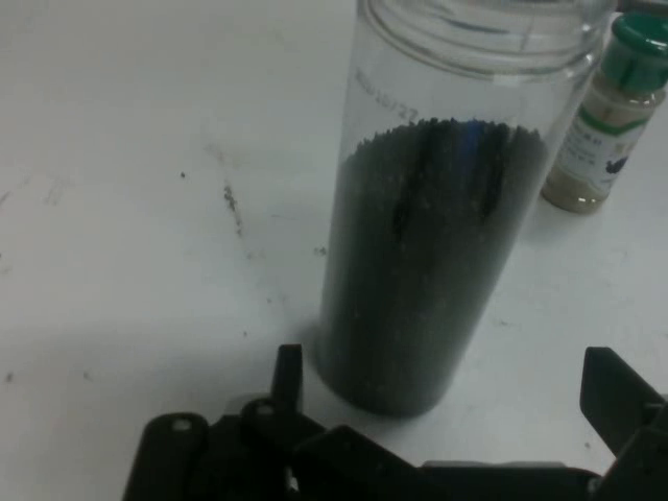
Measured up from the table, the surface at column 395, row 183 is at 5.0 inches.
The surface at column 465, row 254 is 4.1 inches above the table.
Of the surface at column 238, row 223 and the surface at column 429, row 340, the surface at column 238, row 223 is lower.
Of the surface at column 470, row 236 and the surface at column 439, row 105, the surface at column 439, row 105 is higher.
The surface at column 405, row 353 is 1.9 inches above the table.
